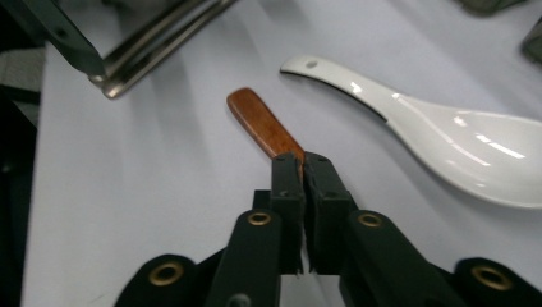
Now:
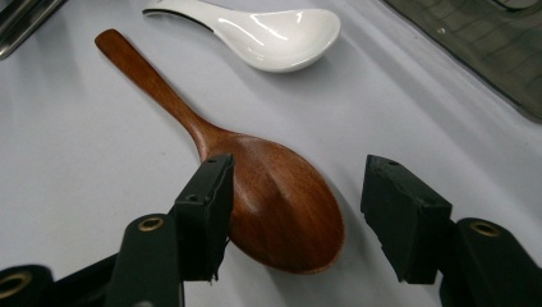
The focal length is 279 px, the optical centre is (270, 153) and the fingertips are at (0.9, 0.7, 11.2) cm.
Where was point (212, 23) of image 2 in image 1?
[387, 110]
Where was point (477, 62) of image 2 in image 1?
out of view
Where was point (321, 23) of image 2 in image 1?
out of view
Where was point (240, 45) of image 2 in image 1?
[433, 152]
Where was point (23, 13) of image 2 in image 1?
[142, 47]
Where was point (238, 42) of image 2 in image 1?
[429, 147]
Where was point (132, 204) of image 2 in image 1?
out of view
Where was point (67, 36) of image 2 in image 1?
[186, 83]
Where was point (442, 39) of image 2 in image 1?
out of view
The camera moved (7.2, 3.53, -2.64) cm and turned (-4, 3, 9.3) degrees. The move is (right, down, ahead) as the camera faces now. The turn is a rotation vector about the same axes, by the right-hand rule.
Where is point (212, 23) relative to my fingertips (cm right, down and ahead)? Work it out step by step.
Match in image 1: (387, 110)
Lens distortion: small
Without the rotation = (387, 110) rotated by (4, -3, -9.3) degrees = (362, 74)
Shift in x = 362 - 212 = 150 px
Pixels from centre = 362 - 270 = 92 px
Depth = (focal length · move right - pixels from centre · move ahead) / shift = (279 · 7.2 - 92 · (-2.64)) / 150 = (2008.8 - (-242.88)) / 150 = 2251.68 / 150 = 15.0 cm
Right of the camera = (x - centre x) · depth / focal length = (212 - 270) · 15.0 / 279 = -3.1 cm
Down from the camera = (y - centre y) · depth / focal length = (23 - 153) · 15.0 / 279 = -7.0 cm
From the fingertips = (right, down, depth) - fingertips = (-3.1, -7.0, 15.0) - (0.9, 0.7, 11.2) = (-4.0, -7.7, 3.8) cm
If I closed now, would that point be between the fingertips? no
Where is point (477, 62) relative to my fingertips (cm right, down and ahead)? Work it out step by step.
Match in image 1: out of view, so can't triangulate
Depth ≈ 12.2 cm
Right of the camera = (x - centre x) · depth / focal length = (477 - 270) · 12.2 / 279 = 9.1 cm
Down from the camera = (y - centre y) · depth / focal length = (62 - 153) · 12.2 / 279 = -4.0 cm
From the fingertips = (right, down, depth) - fingertips = (9.1, -4.0, 12.2) - (0.9, 0.7, 11.2) = (8.2, -4.7, 1.0) cm
If I closed now, would that point be between the fingertips? no
